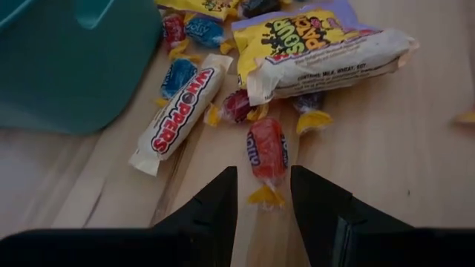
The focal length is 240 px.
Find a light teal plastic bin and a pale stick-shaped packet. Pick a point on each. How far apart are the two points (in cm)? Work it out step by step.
Light teal plastic bin: pixel (67, 60), depth ≈ 11.3 cm
Pale stick-shaped packet: pixel (178, 111), depth ≈ 13.1 cm
Offset in the image plane ≈ 5.4 cm
Depth offset = 13.1 - 11.3 = 1.8 cm
Total distance = √(offset in the image plane² + depth offset²) = √(5.4² + 1.8²) = 5.7 cm
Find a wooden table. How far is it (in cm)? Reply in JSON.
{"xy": [386, 148], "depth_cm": 11.4}
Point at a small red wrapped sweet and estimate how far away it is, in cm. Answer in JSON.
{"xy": [266, 154], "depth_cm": 11.6}
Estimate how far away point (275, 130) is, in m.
0.121
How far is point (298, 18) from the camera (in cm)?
15.1
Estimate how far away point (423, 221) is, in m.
0.098
